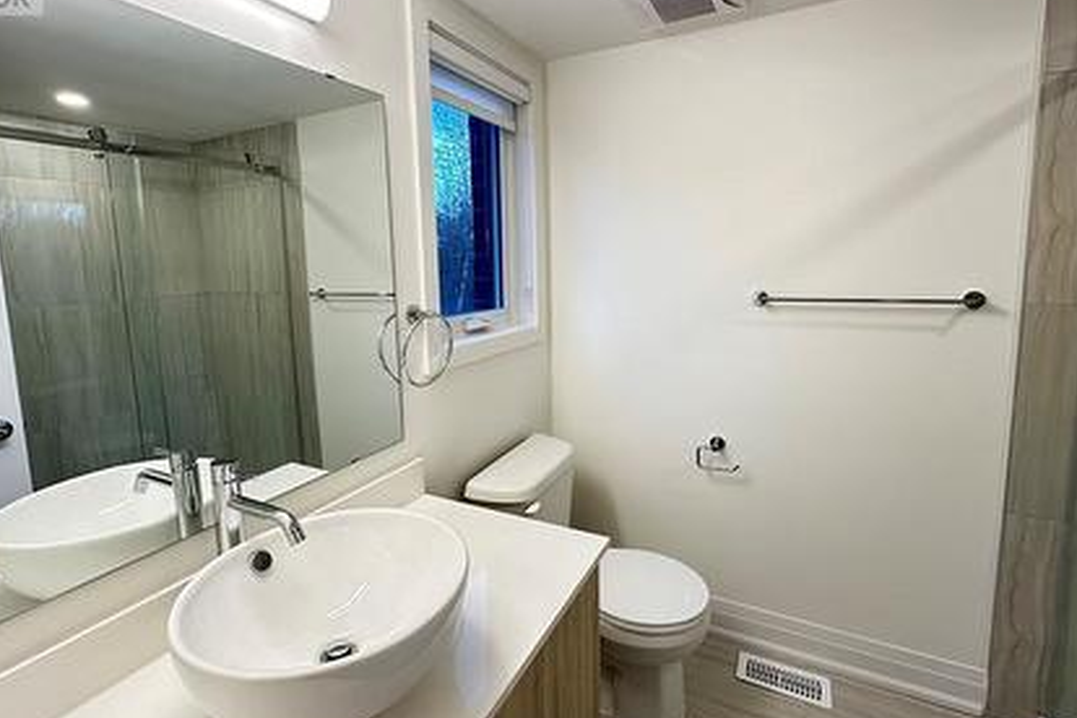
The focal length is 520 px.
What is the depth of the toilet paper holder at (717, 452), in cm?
188.6
